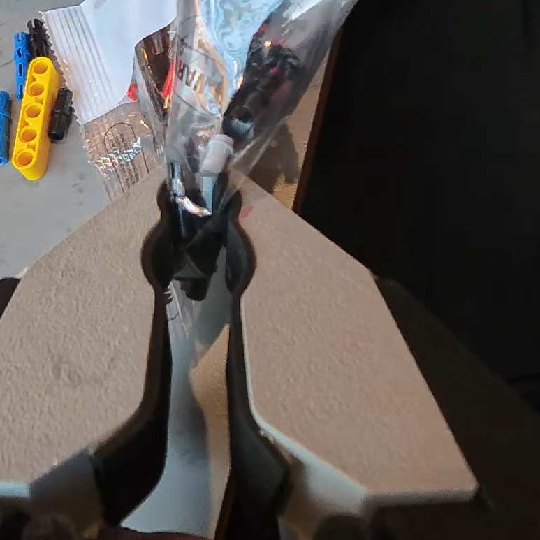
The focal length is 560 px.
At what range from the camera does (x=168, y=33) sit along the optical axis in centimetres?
15.0

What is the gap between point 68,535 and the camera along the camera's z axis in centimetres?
5.9

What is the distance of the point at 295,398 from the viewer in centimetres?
7.7

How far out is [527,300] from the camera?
0.253 metres

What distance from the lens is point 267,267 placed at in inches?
3.88

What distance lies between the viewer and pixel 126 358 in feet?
0.260

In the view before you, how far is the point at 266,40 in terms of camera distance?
10.1cm
